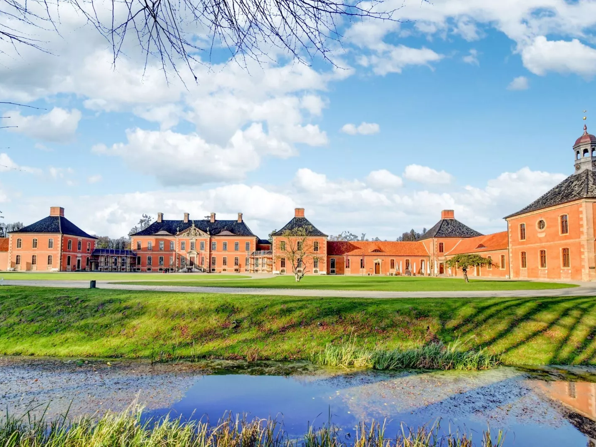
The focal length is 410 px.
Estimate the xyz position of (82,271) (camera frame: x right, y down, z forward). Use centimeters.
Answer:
(-3033, 677, 5676)

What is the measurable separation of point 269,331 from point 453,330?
502 cm

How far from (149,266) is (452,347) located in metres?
58.6

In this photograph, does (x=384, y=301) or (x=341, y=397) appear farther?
(x=384, y=301)

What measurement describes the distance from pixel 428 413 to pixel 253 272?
2093 inches

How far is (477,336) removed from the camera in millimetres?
10749

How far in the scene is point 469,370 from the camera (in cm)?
892

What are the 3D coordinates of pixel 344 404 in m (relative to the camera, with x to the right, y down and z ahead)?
(0.75, 2.95, 6.63)

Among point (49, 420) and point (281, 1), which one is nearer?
point (281, 1)

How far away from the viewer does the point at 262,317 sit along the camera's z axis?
38.3 feet

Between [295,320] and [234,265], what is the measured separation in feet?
167

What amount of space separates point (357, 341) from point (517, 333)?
170 inches

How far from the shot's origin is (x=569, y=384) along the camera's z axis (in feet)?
26.4

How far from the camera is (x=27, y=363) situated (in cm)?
911

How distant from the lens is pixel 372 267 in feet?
177

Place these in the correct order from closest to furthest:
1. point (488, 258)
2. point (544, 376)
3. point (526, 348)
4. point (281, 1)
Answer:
point (281, 1) → point (544, 376) → point (526, 348) → point (488, 258)

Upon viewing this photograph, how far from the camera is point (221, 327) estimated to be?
1128 centimetres

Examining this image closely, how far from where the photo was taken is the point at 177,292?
15.9m

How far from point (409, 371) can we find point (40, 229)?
200ft

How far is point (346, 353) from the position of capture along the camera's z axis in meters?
9.29

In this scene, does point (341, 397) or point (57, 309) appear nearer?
point (341, 397)

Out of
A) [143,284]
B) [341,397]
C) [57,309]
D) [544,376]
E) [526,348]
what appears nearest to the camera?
[341,397]

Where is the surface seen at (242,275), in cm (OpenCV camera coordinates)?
(-539, 514, 3952)
